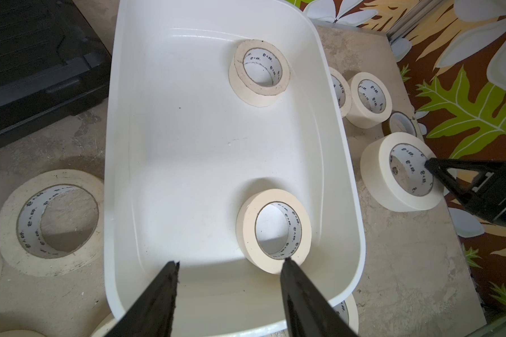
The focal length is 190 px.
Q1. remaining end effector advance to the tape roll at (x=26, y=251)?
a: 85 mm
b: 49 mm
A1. a

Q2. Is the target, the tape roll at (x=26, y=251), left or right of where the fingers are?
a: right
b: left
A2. b

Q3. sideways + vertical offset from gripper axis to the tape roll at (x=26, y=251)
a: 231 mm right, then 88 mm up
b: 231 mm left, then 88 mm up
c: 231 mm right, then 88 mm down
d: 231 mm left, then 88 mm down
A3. d

